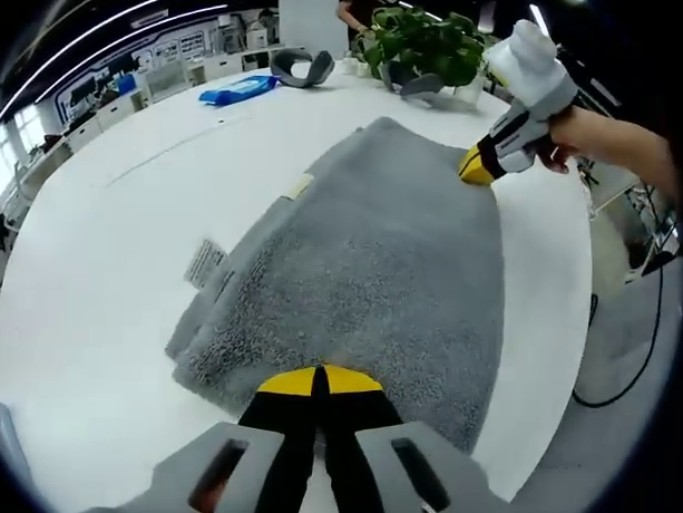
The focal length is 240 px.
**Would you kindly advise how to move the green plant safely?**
Lift by its pot, avoiding the leaves.

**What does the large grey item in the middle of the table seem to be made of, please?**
It seems to be made of soft, fluffy fabric.

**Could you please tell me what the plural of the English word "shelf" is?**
The plural of "shelf" is "shelves".

**Not the pixel distance, the real one: how far is the grey curved cushion at (299,65) from the grey towel at (371,257)? Tell me briefly.**
About 103.5 centimetres.

**Estimate how far from the lens point (303,96) is. Tell me briefly.**
Depth: 41.2 centimetres.

**I'd like the distance from the camera to the grey towel at (371,257). Tell me briefly.**
It's roughly 14.8 centimetres from the lens.

**Compute the depth of the blue packet at (240,89) in camera coordinates. Tell me briefly.**
It's roughly 39.6 centimetres from the lens.

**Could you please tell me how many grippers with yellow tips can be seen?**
There are two grippers with yellow tips.

